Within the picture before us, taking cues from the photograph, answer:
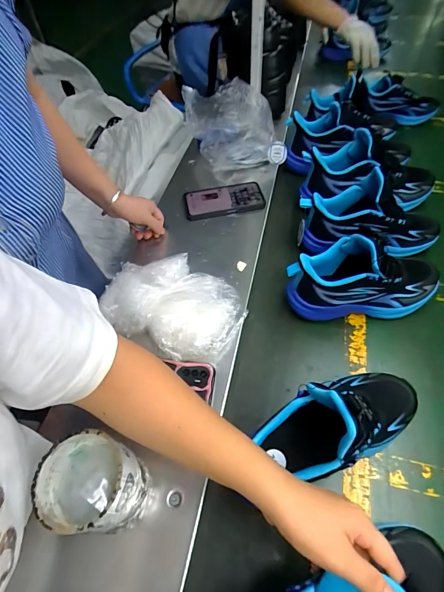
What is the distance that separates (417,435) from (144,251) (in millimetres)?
535

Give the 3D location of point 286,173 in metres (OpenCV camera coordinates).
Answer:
(0.152, -0.292, 0.770)

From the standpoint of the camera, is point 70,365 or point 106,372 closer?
point 70,365

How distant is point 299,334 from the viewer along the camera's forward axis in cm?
53.3

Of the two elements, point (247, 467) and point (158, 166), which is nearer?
point (247, 467)

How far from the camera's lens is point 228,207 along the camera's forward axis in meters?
0.682

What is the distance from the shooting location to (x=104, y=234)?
1.080 m

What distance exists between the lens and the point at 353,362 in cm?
51.2

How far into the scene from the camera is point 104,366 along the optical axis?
0.933 ft

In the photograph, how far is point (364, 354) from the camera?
1.706ft

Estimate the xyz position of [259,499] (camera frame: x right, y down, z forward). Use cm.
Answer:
(3.0, 16.4, 27.6)

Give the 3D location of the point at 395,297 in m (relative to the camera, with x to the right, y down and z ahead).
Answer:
(0.272, 0.001, 0.520)

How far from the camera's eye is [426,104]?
907 mm

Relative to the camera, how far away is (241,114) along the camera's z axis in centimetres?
74.8

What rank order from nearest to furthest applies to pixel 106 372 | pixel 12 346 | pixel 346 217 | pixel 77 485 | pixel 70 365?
pixel 12 346 → pixel 70 365 → pixel 106 372 → pixel 77 485 → pixel 346 217

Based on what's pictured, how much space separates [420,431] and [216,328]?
12.15 inches

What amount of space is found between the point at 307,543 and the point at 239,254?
438mm

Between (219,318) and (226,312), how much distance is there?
2.2 centimetres

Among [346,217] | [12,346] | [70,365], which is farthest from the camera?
[346,217]

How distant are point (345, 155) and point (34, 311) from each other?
651mm

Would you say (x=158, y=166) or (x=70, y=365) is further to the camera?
(x=158, y=166)

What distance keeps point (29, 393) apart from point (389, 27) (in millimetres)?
2005

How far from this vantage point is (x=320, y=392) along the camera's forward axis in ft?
1.137
